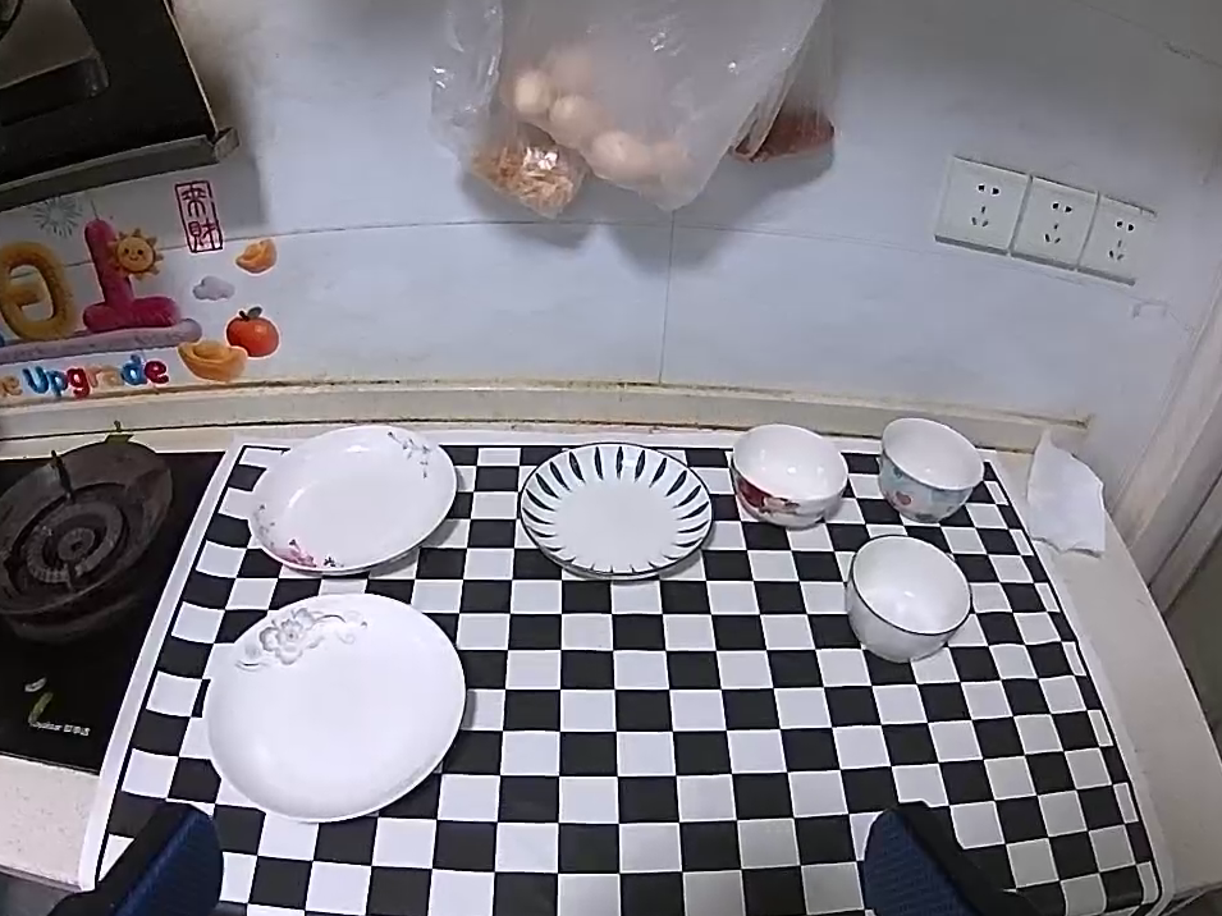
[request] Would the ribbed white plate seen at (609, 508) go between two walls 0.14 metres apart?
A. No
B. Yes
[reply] A. No
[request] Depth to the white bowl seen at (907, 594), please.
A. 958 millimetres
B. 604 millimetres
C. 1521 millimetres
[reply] B. 604 millimetres
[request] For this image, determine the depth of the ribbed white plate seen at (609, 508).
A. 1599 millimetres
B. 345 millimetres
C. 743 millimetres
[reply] C. 743 millimetres
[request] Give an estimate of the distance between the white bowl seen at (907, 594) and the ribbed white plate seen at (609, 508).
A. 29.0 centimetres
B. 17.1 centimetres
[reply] A. 29.0 centimetres
